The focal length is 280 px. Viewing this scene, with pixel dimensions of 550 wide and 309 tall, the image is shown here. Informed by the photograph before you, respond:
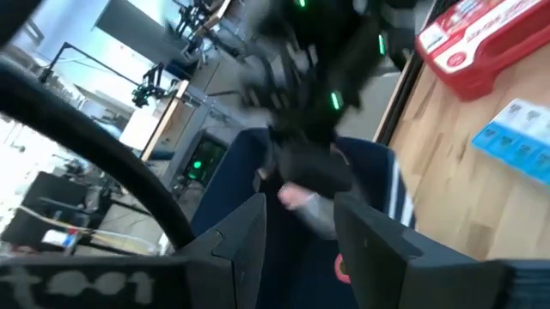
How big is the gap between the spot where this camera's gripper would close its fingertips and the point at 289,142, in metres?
0.12

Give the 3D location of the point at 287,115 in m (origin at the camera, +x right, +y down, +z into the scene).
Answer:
(0.009, -0.037, 0.244)

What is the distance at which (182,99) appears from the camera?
2743 mm

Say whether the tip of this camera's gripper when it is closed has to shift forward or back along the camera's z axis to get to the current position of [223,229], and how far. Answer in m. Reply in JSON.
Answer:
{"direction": "back", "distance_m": 0.036}

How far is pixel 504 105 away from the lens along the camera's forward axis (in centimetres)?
45.9

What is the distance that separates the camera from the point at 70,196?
8.161 feet

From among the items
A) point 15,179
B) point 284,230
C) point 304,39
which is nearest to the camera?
point 304,39

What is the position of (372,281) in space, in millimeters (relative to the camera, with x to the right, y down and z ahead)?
(26, 33, 74)

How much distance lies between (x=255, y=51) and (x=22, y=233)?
3.15 meters

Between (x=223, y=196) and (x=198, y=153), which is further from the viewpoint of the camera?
(x=198, y=153)

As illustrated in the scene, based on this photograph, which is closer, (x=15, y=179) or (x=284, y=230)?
(x=284, y=230)

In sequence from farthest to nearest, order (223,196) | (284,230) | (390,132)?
(390,132)
(284,230)
(223,196)

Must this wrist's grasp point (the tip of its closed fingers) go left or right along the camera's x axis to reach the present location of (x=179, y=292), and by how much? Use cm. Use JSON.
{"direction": "left", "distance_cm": 2.3}

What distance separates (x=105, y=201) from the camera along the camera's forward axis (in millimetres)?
2651

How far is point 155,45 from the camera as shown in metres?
4.40

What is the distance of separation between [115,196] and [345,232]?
124.14 inches

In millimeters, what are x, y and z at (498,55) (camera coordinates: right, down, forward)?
(355, -164, 441)

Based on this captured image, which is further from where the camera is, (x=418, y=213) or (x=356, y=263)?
(x=418, y=213)

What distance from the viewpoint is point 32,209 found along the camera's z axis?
2.35 meters

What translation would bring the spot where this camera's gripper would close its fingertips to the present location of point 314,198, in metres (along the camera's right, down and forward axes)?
(0.020, 0.015, 0.116)

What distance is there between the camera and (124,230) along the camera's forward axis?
292.2 cm

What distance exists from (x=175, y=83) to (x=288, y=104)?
2857mm

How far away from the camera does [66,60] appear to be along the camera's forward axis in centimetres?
330.4

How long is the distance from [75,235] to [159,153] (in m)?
1.06

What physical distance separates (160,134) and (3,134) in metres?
2.02

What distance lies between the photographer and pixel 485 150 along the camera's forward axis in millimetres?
418

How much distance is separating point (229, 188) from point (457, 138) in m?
0.41
